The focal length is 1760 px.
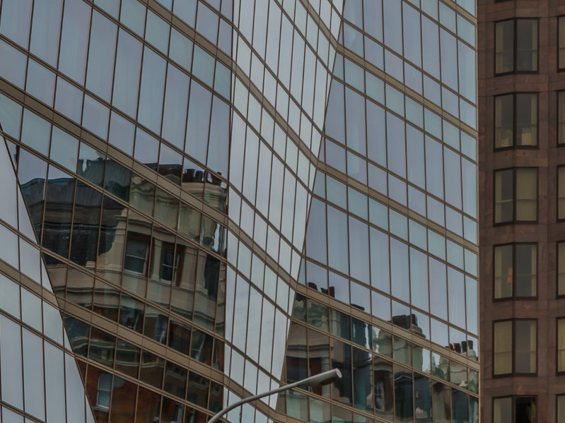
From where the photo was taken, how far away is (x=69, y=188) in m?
39.9

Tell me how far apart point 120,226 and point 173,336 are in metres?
3.87

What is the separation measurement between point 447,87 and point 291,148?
13846 millimetres

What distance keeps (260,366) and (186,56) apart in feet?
33.0

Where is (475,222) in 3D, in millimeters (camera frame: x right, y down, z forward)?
(7350, 434, 67075)

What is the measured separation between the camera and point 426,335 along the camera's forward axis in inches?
2412

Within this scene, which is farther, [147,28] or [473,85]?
[473,85]

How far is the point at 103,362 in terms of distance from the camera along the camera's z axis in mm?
41343

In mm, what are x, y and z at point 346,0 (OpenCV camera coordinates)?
(2061, -6847, 57317)

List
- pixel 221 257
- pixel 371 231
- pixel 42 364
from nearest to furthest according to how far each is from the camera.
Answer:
pixel 42 364
pixel 221 257
pixel 371 231

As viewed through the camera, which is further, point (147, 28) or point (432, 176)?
point (432, 176)

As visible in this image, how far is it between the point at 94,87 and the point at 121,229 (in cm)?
347

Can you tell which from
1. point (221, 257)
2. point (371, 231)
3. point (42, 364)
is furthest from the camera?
point (371, 231)

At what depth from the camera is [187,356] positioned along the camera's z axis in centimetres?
4507

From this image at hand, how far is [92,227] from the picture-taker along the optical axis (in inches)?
1610

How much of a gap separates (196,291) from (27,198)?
799cm

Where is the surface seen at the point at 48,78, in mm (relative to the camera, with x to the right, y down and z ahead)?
(-5213, -2974, 39280)

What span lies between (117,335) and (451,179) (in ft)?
82.9

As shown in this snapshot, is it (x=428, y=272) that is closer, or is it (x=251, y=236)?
(x=251, y=236)

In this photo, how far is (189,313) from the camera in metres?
45.2

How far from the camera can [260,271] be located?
4978cm

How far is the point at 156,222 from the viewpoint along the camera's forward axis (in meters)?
43.5

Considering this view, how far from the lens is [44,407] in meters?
38.5
